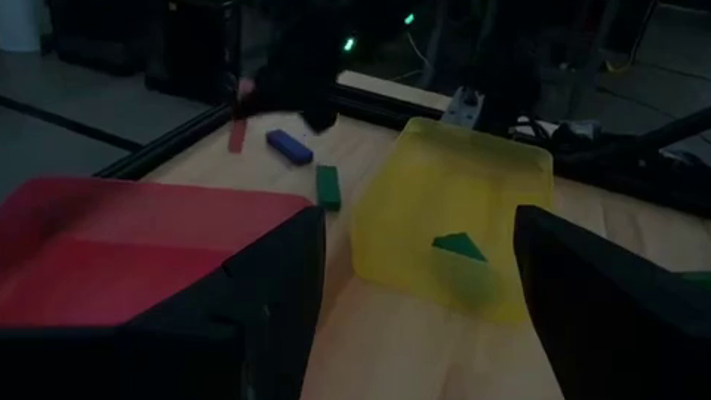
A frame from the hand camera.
- where's the red tray at (x=62, y=268) from the tool tip, lateral vertical and depth
Measure in millimetres.
- left 289 mm / down 189 mm / forward 260 mm
